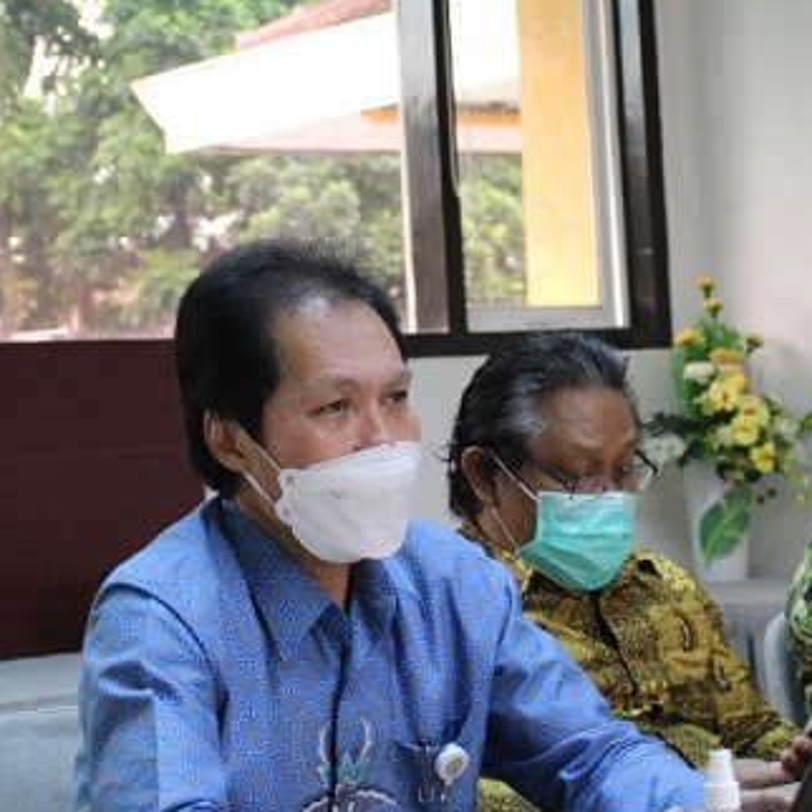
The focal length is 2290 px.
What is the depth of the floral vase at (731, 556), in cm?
537.9
